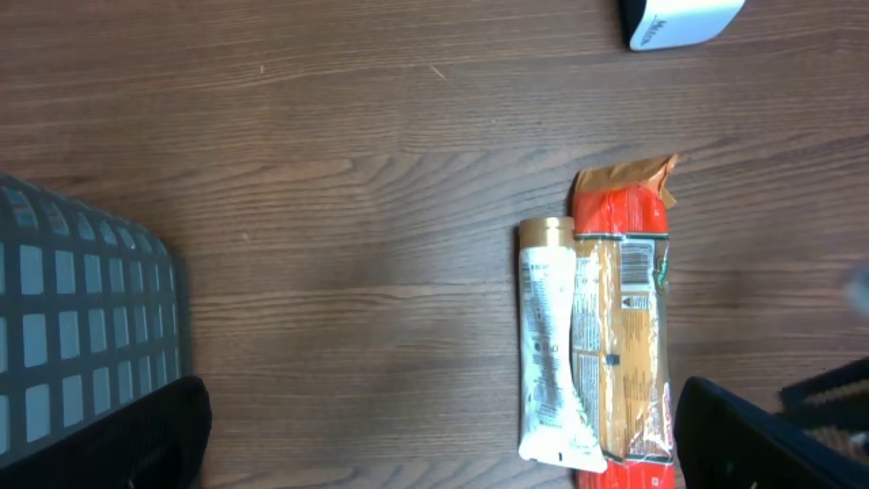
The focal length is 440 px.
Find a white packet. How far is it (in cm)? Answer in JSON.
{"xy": [560, 442], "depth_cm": 36.0}
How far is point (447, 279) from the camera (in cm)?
41.3
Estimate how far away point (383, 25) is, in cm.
43.7
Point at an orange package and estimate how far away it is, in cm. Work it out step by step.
Location: (622, 201)
Edges: (573, 321), (663, 322)
Apparent size = √((663 − 573)² + (322 − 321)²) = 90 px
Real size ≈ 7.1 cm
Distance = focal length × real size ÷ apparent size = 440 × 7.1 ÷ 90 = 34.7 cm
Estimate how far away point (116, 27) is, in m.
0.44
